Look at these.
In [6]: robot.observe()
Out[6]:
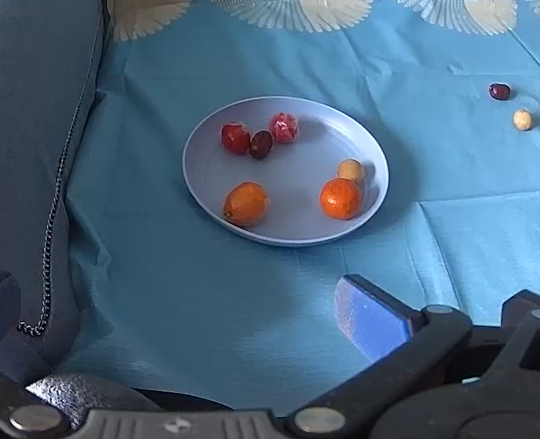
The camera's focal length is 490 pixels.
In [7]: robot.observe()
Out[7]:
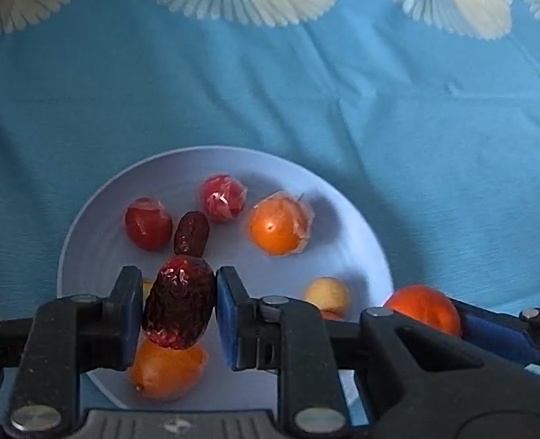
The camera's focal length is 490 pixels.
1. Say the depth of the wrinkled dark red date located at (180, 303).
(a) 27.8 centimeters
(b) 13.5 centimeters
b
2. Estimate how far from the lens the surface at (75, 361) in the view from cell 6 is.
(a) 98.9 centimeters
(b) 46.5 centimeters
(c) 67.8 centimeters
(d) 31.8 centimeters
d
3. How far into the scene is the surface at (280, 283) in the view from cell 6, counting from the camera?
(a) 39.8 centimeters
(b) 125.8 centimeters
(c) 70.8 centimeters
a
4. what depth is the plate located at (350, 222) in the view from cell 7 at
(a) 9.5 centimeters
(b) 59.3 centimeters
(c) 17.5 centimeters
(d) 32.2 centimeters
d
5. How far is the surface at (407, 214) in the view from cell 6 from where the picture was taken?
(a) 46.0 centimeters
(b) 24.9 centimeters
a
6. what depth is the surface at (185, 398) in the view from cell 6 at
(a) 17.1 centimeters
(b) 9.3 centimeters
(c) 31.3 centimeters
c
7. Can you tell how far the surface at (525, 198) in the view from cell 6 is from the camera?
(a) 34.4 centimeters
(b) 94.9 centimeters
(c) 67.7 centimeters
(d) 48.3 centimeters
d
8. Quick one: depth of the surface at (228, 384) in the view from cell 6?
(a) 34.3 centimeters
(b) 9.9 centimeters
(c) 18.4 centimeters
a
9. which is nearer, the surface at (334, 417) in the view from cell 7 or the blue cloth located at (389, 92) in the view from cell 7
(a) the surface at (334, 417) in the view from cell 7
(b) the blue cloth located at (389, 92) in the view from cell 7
a
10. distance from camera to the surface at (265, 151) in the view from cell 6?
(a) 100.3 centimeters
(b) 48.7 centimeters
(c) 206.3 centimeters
b
